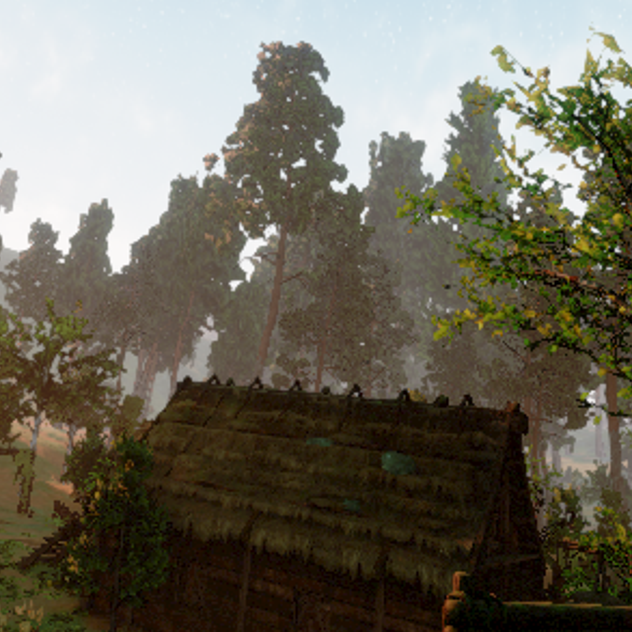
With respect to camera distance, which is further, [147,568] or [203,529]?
[203,529]

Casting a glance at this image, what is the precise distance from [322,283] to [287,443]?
57997 mm

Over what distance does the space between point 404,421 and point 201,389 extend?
8.16 meters

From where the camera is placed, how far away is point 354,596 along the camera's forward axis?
19.8m

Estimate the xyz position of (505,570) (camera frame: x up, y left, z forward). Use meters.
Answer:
(-7.03, -5.09, 22.26)

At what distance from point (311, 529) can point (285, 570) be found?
4.59 feet

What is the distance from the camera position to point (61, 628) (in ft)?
71.8

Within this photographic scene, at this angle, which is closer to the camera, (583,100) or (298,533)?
(583,100)

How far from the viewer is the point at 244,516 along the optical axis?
21502 mm

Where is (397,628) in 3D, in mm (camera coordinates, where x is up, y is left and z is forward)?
(-7643, -1787, 19236)

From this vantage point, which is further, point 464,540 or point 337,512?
point 337,512

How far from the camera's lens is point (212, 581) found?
21648mm

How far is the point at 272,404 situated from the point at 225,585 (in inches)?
256

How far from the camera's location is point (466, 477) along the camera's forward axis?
21.1 meters

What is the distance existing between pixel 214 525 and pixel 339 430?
5093 millimetres

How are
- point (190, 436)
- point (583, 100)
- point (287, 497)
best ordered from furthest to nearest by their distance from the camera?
point (190, 436) → point (287, 497) → point (583, 100)

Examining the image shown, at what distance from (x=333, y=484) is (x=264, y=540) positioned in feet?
8.82

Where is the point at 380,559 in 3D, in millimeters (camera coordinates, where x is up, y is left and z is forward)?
(-6009, -1402, 19132)

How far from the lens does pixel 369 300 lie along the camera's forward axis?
8036 centimetres

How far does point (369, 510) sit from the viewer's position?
20895 mm

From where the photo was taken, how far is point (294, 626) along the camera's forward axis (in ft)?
67.1

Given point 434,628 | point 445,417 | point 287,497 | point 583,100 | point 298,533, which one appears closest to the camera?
point 583,100

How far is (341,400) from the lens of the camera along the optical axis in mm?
24939
